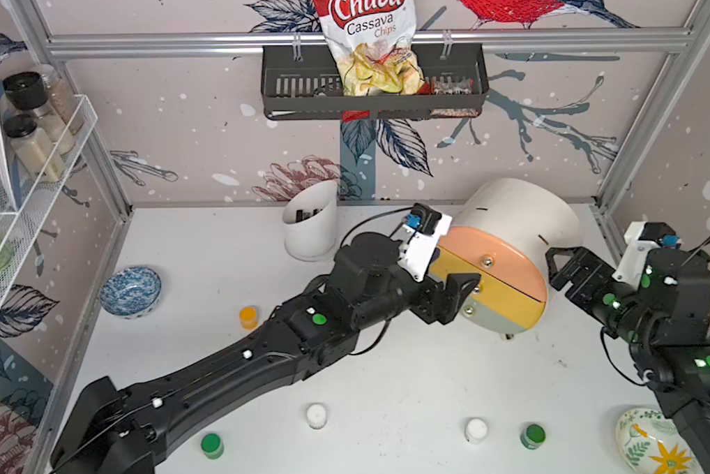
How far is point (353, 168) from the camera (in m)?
1.219
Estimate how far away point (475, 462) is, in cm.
84.8
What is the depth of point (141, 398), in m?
0.449
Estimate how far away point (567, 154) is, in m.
1.196
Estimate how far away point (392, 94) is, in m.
0.884
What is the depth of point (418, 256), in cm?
63.0
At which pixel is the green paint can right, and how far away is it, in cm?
(533, 437), 83.9 cm
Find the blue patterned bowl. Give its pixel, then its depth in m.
(132, 292), 1.048 m
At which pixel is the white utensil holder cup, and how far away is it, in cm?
(310, 211), 110.8 cm
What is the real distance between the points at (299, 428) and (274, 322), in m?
0.405
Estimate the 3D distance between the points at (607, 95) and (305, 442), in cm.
93.8
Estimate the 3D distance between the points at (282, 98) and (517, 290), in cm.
54.0
